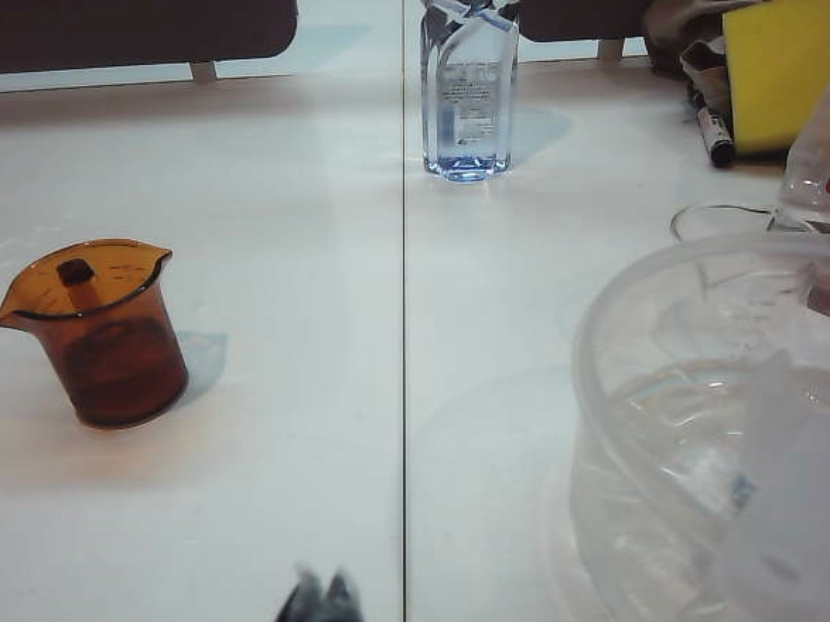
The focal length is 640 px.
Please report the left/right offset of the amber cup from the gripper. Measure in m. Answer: left 0.104
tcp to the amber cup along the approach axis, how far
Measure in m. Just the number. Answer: 0.150
